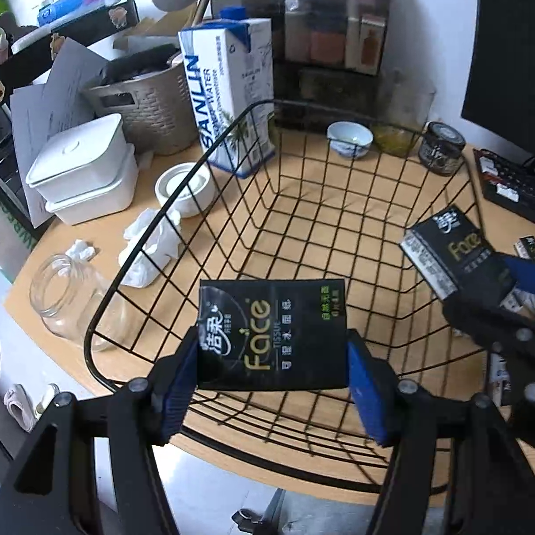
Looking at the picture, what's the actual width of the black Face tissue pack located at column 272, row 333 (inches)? Maybe 2.3 inches.
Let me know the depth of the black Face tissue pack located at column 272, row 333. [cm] Close to 10.3 centimetres.
